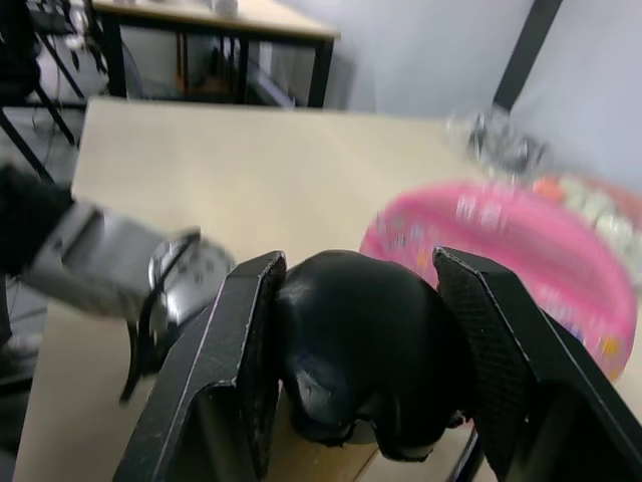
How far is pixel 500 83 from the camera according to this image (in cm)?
97.4

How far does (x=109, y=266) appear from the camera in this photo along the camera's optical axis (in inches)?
9.18

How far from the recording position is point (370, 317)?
0.071m

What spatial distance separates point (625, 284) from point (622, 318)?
0.019 meters

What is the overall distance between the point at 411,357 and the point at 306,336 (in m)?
0.019

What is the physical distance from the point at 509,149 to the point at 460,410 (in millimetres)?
661

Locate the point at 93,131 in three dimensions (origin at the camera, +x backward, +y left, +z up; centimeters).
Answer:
(-54.0, 31.5, 14.6)

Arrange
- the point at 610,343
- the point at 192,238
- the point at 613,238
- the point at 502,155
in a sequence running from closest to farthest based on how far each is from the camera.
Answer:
the point at 610,343 < the point at 192,238 < the point at 613,238 < the point at 502,155

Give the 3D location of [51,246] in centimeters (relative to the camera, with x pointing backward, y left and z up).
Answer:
(-22.3, 15.5, -0.6)

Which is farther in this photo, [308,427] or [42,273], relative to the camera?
[42,273]

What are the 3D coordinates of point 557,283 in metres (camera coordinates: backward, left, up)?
(-0.226, -0.137, -0.027)

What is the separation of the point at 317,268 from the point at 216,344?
27 mm

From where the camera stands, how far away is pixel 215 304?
2.79 inches

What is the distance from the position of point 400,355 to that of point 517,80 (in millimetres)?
1043

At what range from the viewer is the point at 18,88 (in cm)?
123.9

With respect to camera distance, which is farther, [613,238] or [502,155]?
[502,155]

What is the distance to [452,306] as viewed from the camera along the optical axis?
0.085 meters

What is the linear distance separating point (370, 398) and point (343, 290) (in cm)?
2.0

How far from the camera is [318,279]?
78mm

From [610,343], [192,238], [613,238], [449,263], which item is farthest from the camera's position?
[613,238]

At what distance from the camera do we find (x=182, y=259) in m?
0.242

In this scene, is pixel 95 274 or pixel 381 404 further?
pixel 95 274

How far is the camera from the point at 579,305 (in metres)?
0.211
